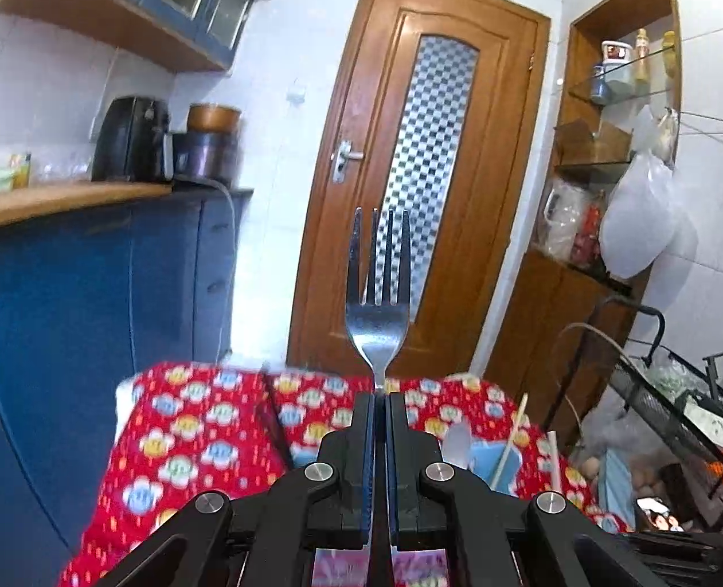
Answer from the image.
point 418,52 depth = 123.5 centimeters
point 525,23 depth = 114.5 centimeters
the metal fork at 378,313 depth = 14.1 centimeters
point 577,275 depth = 93.4 centimeters
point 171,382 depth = 42.7 centimeters
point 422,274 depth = 151.1 centimeters
